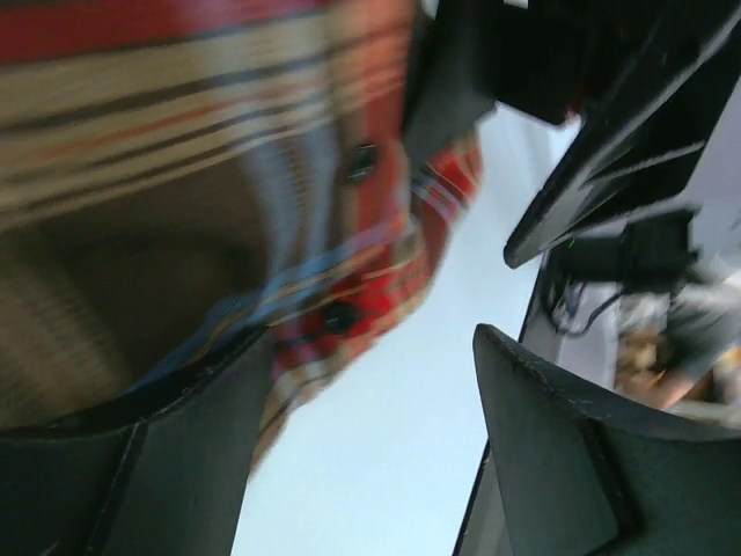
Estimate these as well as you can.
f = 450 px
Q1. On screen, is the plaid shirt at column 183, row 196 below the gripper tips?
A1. no

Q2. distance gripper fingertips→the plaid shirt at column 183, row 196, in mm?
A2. 74mm

